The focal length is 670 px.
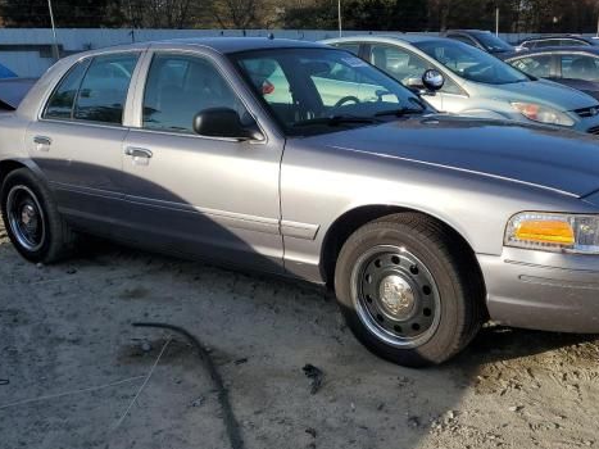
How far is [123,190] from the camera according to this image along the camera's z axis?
4.32 metres

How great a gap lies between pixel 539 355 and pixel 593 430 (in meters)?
0.65

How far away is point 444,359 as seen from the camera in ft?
10.3

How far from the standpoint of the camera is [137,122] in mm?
4265

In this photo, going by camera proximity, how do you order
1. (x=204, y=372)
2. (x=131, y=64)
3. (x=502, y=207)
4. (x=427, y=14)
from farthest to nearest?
(x=427, y=14) > (x=131, y=64) > (x=204, y=372) > (x=502, y=207)

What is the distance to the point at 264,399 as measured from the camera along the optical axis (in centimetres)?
313

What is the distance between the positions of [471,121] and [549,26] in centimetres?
4983

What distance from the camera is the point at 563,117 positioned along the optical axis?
6.62 metres

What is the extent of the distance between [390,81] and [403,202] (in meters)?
1.76

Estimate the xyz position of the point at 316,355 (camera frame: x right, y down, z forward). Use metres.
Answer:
(0.09, 0.68, 3.52)

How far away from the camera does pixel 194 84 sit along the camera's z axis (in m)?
4.05

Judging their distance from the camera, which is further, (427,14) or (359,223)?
(427,14)

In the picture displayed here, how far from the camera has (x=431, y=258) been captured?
302 cm

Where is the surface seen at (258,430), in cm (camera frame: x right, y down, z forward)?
(-17, 87, 289)

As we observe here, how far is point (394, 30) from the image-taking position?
30.4m

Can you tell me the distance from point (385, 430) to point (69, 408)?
1439 millimetres

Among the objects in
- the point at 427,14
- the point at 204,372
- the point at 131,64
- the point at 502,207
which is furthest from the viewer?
the point at 427,14

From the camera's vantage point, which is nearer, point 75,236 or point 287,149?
point 287,149

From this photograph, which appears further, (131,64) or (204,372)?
(131,64)

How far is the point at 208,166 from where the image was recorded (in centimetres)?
382

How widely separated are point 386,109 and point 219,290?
62.7 inches

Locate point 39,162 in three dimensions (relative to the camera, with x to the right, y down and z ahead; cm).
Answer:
(-185, -44, 487)

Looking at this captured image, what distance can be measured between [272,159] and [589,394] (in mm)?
1909
